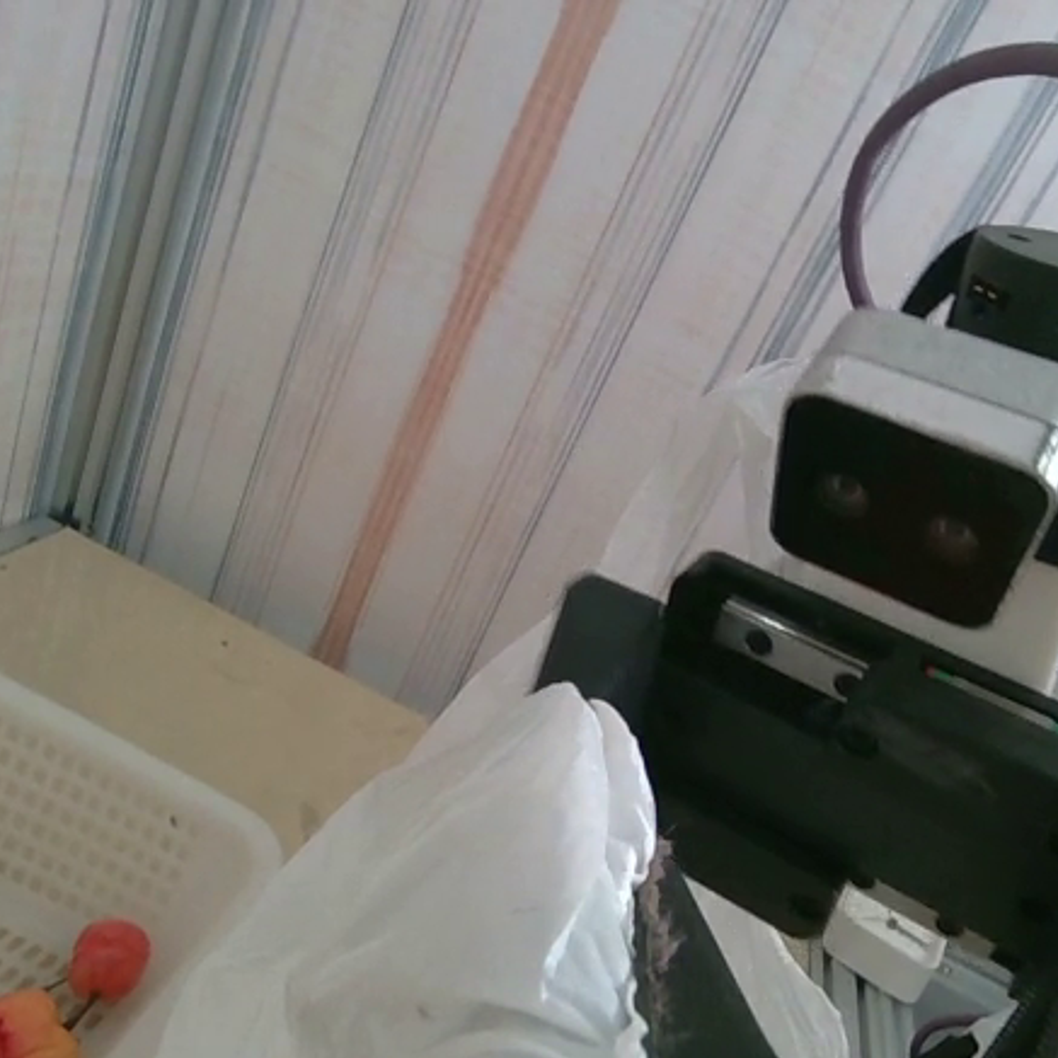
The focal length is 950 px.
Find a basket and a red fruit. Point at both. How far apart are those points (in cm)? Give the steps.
Basket: at (47, 829), depth: about 48.3 cm
Red fruit: at (112, 955), depth: about 45.2 cm
Difference across the image: about 7.3 cm
Depth difference = 48.3 - 45.2 = 3.1 cm
Straight-line distance = sqrt(difference across the image^2 + depth difference^2) = sqrt(7.3^2 + 3.1^2) = 7.9 cm
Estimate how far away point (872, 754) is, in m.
0.173
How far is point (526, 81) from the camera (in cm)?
66.2
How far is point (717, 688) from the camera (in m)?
0.186
